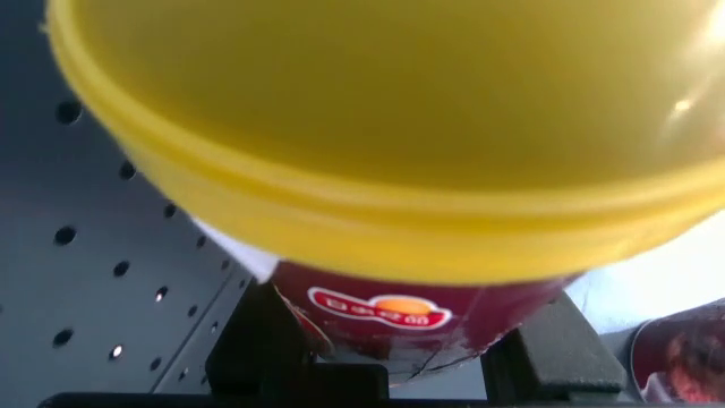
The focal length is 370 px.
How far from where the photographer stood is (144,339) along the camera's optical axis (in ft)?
0.47

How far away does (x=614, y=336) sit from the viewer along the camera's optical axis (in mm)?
210

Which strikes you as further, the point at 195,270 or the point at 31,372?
the point at 195,270

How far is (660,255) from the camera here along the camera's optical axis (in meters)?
0.24

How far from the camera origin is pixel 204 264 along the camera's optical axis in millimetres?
163

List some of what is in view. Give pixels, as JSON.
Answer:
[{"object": "yellow lid", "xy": [397, 125]}]

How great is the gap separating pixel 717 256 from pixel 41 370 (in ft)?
1.15

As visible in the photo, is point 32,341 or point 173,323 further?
point 173,323

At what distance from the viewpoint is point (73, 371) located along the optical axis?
0.395ft

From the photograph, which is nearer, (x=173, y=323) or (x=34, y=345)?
(x=34, y=345)

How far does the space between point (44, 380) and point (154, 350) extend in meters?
0.04

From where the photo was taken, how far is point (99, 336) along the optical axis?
125 mm

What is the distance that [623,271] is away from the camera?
0.23 m

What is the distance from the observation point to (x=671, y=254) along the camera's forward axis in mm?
238

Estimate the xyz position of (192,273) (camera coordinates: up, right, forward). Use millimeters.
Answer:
(-28, -72, 157)

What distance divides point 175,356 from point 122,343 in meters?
0.03

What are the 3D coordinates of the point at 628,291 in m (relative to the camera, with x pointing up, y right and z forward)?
(-0.051, 0.164, 0.224)

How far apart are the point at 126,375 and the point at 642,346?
256 millimetres
